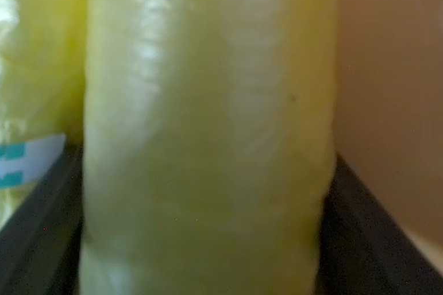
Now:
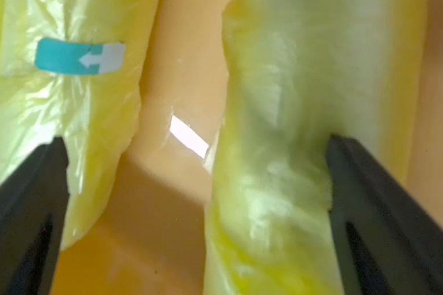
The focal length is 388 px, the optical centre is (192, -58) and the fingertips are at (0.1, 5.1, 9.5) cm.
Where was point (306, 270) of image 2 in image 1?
out of view
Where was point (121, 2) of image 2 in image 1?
[48, 76]
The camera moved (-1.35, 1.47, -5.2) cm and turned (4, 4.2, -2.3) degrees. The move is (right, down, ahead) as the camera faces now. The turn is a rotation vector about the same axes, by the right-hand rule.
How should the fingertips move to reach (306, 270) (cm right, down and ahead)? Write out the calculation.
In image 1: out of view, so can't triangulate
Depth ≈ 9.4 cm
Right of the camera ≈ 2.8 cm
Down from the camera ≈ 7.4 cm
Offset = (right, down, depth) - fingertips = (2.8, 7.4, 9.4) - (0.1, 5.1, 9.5) = (2.7, 2.3, -0.1) cm
Between the fingers? no
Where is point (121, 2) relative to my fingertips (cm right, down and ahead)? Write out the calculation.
In image 1: (48, 76)
Lens distortion: small
Without the rotation = (48, 76) rotated by (-4, -4.2, 2.3) degrees = (4, 105)
Disparity in x = 4 - 121 = -117 px
Pixels from centre = 4 - 192 = -188 px
Depth = (focal length × move right - pixels from centre × move ahead) / disparity = (388 × (-1.35) - (-188) × (-5.2)) / (-117) = (-523.8 - 977.6) / (-117) = -1501.4 / (-117) = 12.8 cm
Right of the camera ≈ -2.4 cm
Down from the camera ≈ 1.8 cm
Offset = (right, down, depth) - fingertips = (-2.4, 1.8, 12.8) - (0.1, 5.1, 9.5) = (-2.5, -3.3, 3.3) cm
Between the fingers? no
